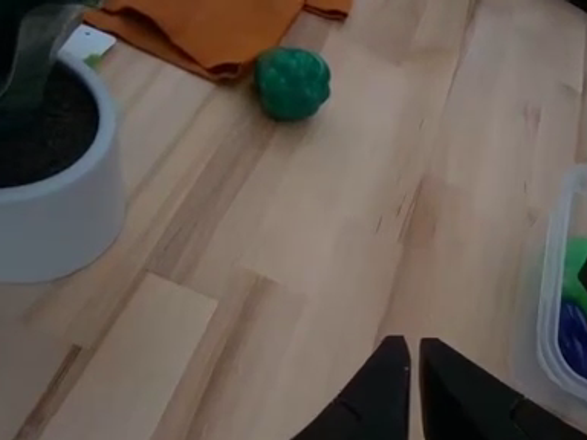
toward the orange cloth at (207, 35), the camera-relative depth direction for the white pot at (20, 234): farther
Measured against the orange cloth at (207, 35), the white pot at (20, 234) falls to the left in the image.
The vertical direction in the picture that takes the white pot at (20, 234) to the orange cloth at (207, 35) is up.
